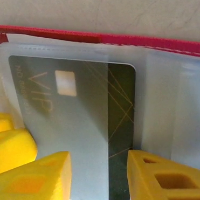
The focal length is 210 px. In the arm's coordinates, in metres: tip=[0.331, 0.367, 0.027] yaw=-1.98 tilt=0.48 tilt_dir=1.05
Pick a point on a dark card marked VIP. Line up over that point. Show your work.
Dark card marked VIP: pixel (86, 98)
Where the gripper would land: (102, 156)
Error right in the image ≈ -0.006 m
Error up in the image ≈ 0.029 m
Image right, in the arm's axes = (cos(yaw), sin(yaw)) = (cos(-1.98), sin(-1.98)) = (-0.398, -0.917)
Image up, in the arm's axes = (-sin(yaw), cos(yaw)) = (0.917, -0.398)
Move = error right × image right + error up × image up = -0.006 × (-0.398, -0.917) + 0.029 × (0.917, -0.398) = (0.029, -0.006) m
Target = tip + move = (0.331, 0.367) + (0.029, -0.006) = (0.360, 0.361) m
Length of the move = √(0.029² + (-0.006)²) = 0.030 m
Lined up before the move (within 0.02 m)? 0.030 ≥ 0.02, so no
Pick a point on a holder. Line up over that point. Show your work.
Holder: pixel (141, 40)
Where the gripper would land: (102, 156)
Error right in the image ≈ 0.014 m
Error up in the image ≈ 0.054 m
Image right, in the arm's axes = (cos(yaw), sin(yaw)) = (cos(-1.98), sin(-1.98)) = (-0.398, -0.917)
Image up, in the arm's axes = (-sin(yaw), cos(yaw)) = (0.917, -0.398)
Move = error right × image right + error up × image up = 0.014 × (-0.398, -0.917) + 0.054 × (0.917, -0.398) = (0.044, -0.034) m
Target = tip + move = (0.331, 0.367) + (0.044, -0.034) = (0.375, 0.333) m
Length of the move = √(0.044² + (-0.034)²) = 0.056 m
Lined up before the move (within 0.02 m)? 0.056 ≥ 0.02, so no
